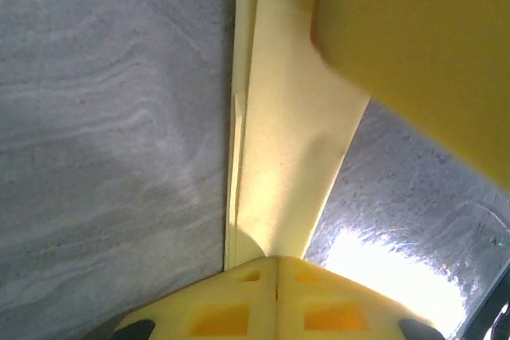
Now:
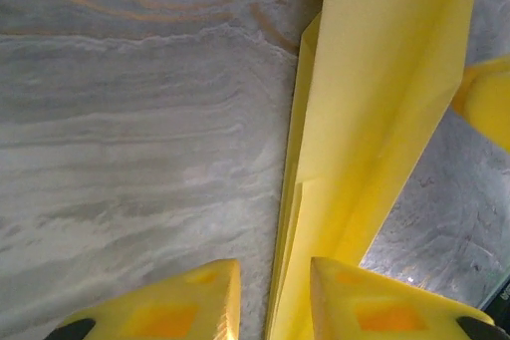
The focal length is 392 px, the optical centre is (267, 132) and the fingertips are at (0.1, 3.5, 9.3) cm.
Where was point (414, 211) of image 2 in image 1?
[431, 196]
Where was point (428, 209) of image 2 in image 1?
[446, 190]
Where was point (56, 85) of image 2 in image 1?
out of view
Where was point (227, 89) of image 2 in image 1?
[113, 46]
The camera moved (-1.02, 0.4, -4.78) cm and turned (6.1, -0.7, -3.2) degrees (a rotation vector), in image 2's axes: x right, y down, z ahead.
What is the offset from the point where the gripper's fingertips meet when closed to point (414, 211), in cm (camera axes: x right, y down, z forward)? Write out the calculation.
Same point in image 1: (431, 196)
Lens distortion: small
With the camera's turn undone = (431, 196) rotated by (-6.1, 0.7, 3.2) degrees = (436, 250)
Shift in y = 250 - 211 = 39 px
Pixels from centre = 250 - 132 = 118 px
Depth = (focal length * move down - pixels from centre * move ahead) / shift = (392 * 0.4 - 118 * (-4.78)) / 39 = (156.8 - (-564.04)) / 39 = 720.84 / 39 = 18.5 cm
Right of the camera = (x - centre x) * depth / focal length = (414 - 267) * 18.5 / 392 = 6.9 cm
Down from the camera = (y - centre y) * depth / focal length = (211 - 132) * 18.5 / 392 = 3.7 cm
From the fingertips = (right, down, depth) - fingertips = (6.9, 3.7, 18.5) - (0.1, 3.5, 9.3) = (6.8, 0.2, 9.2) cm
Between the fingers? no
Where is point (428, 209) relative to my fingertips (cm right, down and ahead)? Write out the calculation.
Same point in image 1: (446, 190)
Lens distortion: small
With the camera's turn undone = (446, 190) rotated by (-6.1, 0.7, 3.2) degrees = (451, 244)
Shift in y = 244 - 209 = 35 px
Pixels from centre = 244 - 132 = 112 px
Depth = (focal length * move down - pixels from centre * move ahead) / shift = (392 * 0.4 - 112 * (-4.78)) / 35 = (156.8 - (-535.36)) / 35 = 692.16 / 35 = 19.8 cm
Right of the camera = (x - centre x) * depth / focal length = (428 - 267) * 19.8 / 392 = 8.1 cm
Down from the camera = (y - centre y) * depth / focal length = (209 - 132) * 19.8 / 392 = 3.9 cm
From the fingertips = (right, down, depth) - fingertips = (8.1, 3.9, 19.8) - (0.1, 3.5, 9.3) = (8.0, 0.4, 10.5) cm
Between the fingers? no
